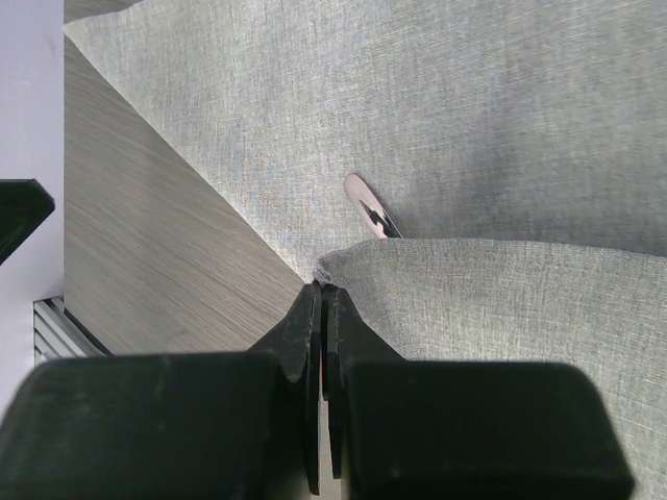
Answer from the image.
Tell me the distance from the camera to the point at (137,177). [meters] Reply in plain English.
The point at (137,177) sits 0.348 metres from the camera.
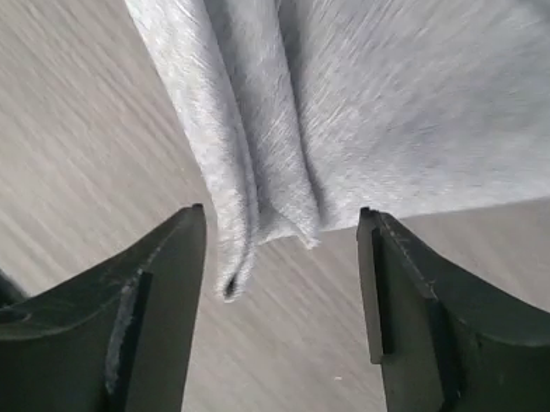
Tell me the distance from the camera to the point at (333,384). [meters] Reply in plain English.
The point at (333,384) sits 0.259 metres from the camera.
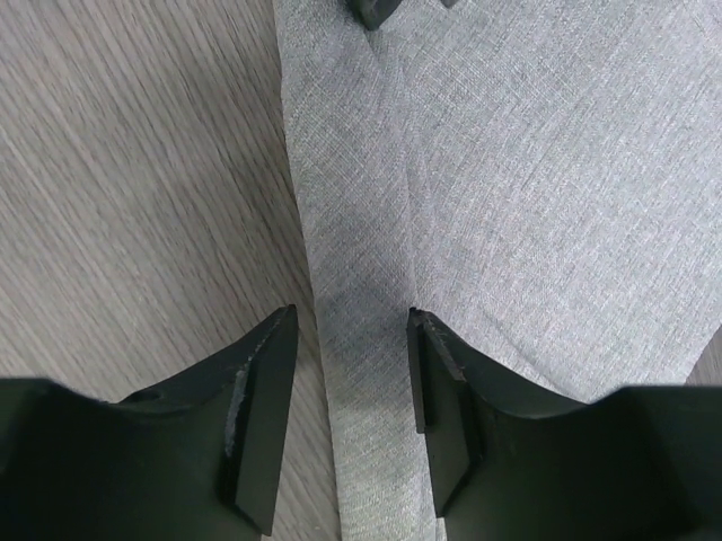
Tell me the distance from the camera to the point at (518,87). [meters] Reply in plain English.
The point at (518,87) sits 0.183 metres from the camera.
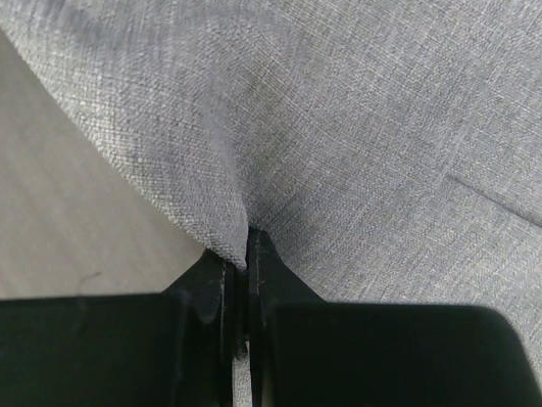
Tell me the distance from the camera to the point at (388,256). [meters] Reply in plain English.
The point at (388,256) sits 0.154 metres from the camera.
